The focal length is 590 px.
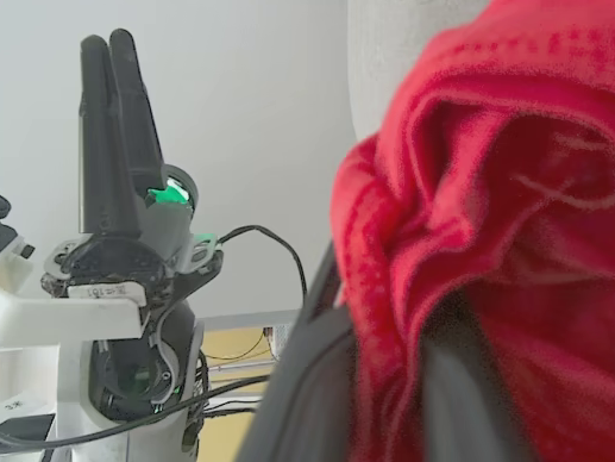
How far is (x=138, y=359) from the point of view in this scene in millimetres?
309

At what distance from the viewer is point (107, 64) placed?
0.255m

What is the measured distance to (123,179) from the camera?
25.9cm

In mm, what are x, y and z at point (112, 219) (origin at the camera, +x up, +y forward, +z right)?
(5, 256, -81)

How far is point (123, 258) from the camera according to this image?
261 mm

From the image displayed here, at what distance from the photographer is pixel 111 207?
257 mm

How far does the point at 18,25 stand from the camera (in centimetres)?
56.2

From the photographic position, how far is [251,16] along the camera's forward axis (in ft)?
1.947

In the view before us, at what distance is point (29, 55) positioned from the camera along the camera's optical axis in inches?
22.53

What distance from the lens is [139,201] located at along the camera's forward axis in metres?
0.263
